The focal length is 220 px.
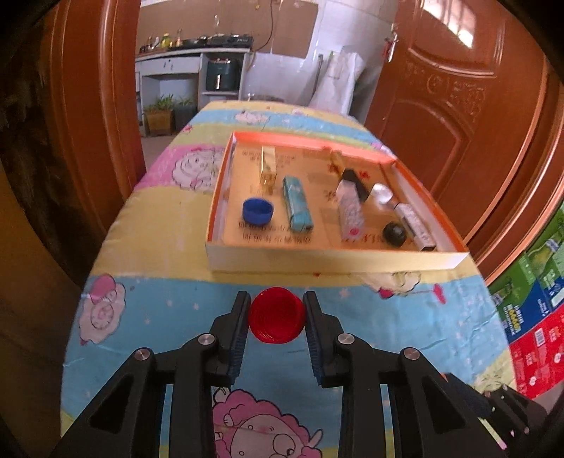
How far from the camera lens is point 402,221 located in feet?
0.84

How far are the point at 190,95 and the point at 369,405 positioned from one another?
6.795ft

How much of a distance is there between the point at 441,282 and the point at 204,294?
25.3 centimetres

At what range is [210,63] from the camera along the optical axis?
1.20m

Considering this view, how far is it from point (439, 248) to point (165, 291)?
0.32 m

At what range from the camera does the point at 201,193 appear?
234 mm

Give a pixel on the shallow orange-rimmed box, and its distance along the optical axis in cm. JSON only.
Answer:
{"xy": [317, 259], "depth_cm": 16.7}

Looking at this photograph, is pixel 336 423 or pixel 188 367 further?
pixel 336 423

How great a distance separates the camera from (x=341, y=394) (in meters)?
0.12

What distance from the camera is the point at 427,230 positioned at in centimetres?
26.0

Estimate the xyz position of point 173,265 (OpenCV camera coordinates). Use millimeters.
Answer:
(-88, 20, 167)

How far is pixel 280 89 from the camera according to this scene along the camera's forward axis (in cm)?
168.1

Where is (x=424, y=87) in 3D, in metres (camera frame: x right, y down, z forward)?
(0.570, -0.597, 0.538)

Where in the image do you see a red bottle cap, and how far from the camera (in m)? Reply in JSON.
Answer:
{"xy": [276, 319], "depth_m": 0.108}

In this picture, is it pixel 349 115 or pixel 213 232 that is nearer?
pixel 213 232

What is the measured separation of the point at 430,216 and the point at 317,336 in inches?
11.40

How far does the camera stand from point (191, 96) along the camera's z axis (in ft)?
4.78

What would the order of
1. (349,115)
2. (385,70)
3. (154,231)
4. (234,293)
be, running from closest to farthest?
(234,293), (154,231), (385,70), (349,115)

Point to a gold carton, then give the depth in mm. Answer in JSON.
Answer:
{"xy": [268, 169], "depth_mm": 246}

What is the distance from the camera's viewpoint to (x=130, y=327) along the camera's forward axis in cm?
12.4

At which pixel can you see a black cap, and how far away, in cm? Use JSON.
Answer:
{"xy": [394, 233], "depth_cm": 22.2}

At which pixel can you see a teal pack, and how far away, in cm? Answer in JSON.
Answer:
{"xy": [298, 204], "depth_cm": 22.2}

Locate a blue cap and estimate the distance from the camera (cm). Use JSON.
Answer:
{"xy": [257, 211], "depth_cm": 20.9}
